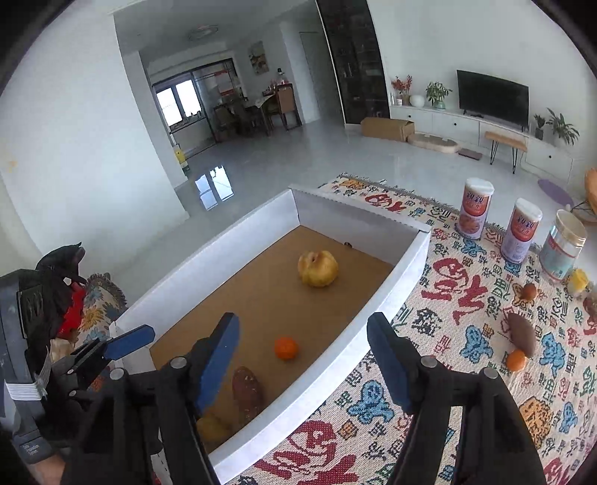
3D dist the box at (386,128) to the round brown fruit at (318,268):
2.6 m
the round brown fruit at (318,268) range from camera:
0.4 m
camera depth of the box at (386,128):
2.2 m
